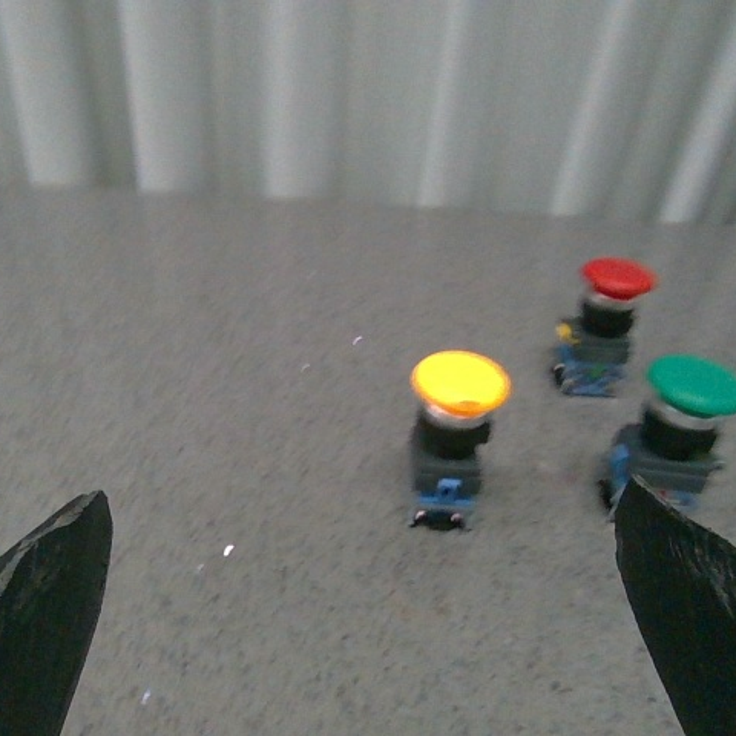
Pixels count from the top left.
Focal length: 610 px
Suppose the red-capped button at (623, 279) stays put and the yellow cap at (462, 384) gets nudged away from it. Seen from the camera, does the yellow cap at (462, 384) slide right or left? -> left
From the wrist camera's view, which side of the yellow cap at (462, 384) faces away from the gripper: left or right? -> right
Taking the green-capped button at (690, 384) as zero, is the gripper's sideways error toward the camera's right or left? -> left
